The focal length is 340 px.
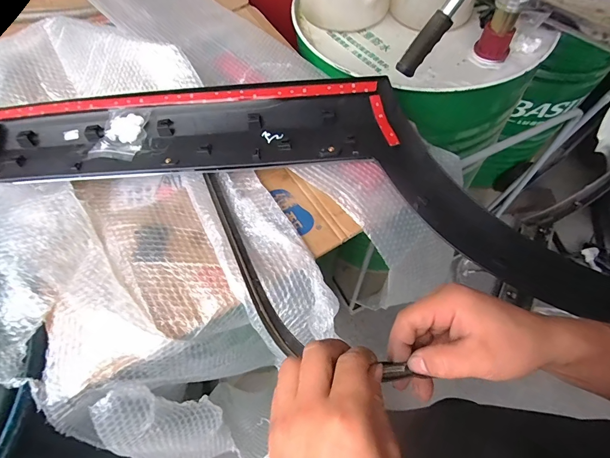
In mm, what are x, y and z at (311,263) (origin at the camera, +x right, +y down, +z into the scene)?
(11, 50, 499)

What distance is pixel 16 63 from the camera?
2.178 ft

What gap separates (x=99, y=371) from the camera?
43.5 cm

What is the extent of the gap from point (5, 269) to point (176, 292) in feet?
0.723

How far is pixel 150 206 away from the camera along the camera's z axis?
0.557 m

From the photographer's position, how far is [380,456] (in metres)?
0.195

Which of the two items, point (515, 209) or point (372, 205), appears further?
point (515, 209)

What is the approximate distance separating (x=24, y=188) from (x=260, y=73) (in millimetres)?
441

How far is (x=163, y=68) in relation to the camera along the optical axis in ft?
2.038

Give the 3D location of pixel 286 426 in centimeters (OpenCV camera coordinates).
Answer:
(-1.1, 12.3, 21.4)

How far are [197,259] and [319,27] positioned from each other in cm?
58.3

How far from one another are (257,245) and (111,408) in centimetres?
27.7

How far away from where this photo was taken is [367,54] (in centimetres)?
70.5

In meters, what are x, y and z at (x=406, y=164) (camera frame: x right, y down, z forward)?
(0.162, -0.102, 0.539)

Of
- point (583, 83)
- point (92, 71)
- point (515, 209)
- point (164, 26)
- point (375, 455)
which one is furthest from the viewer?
point (515, 209)

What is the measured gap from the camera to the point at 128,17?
740 mm

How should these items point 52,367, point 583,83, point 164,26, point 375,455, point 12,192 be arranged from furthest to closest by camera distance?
1. point 583,83
2. point 164,26
3. point 12,192
4. point 52,367
5. point 375,455

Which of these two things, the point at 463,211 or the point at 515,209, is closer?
the point at 463,211

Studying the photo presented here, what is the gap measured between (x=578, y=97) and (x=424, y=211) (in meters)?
1.090

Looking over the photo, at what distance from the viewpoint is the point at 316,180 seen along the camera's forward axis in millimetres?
543

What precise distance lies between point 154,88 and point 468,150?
69.4 centimetres

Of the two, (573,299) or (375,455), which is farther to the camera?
(573,299)

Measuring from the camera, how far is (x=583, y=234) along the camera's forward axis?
1.541 meters
